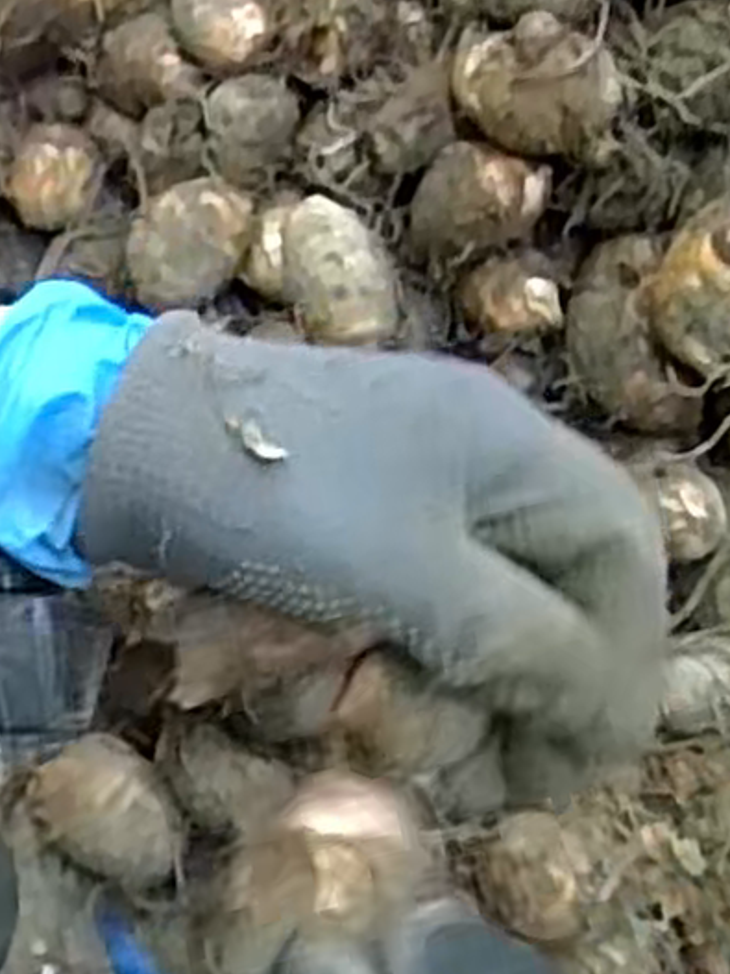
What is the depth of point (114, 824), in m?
0.404
